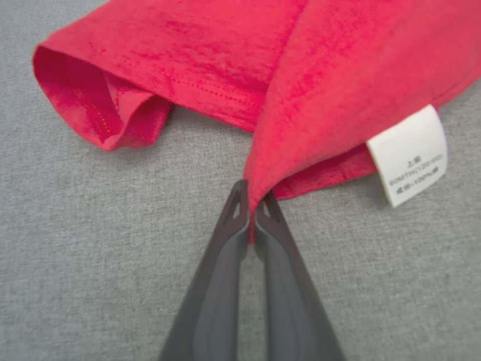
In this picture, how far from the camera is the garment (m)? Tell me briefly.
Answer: Its depth is about 0.095 meters.
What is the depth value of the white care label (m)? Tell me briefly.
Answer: 0.090 meters.
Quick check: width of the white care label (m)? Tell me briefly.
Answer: It measures about 0.029 meters.
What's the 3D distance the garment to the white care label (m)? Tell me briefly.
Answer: About 0.050 meters, straight-line.
